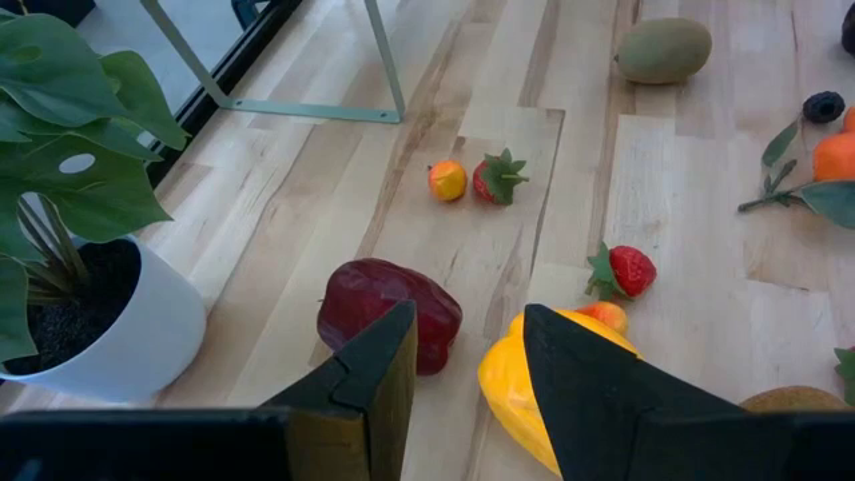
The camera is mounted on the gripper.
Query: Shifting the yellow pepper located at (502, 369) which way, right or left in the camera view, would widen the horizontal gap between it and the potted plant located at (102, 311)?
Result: right
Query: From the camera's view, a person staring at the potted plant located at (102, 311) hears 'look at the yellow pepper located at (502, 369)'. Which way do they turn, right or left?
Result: right
